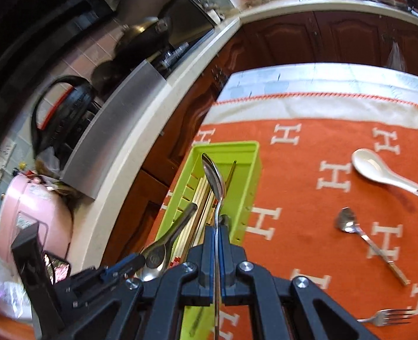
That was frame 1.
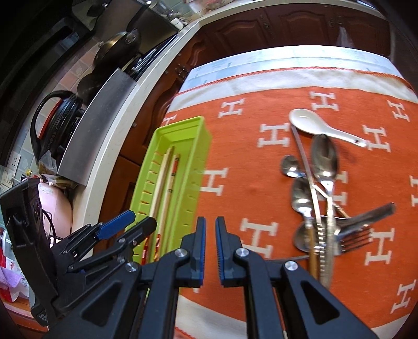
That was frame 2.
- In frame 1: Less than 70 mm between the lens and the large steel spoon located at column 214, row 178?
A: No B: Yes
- A
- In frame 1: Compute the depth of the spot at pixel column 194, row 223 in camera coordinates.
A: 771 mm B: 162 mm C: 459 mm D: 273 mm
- D
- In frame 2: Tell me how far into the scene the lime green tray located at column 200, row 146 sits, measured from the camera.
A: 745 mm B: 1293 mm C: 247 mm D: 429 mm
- C
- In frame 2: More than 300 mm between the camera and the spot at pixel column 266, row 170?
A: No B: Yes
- A
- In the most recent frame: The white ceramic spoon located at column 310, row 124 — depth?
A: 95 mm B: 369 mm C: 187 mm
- C
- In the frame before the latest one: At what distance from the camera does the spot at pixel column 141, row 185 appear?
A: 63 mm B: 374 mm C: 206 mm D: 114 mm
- B
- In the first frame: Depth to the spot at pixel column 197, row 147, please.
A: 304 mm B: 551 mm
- A
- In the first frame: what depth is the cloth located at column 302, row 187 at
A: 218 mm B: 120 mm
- A
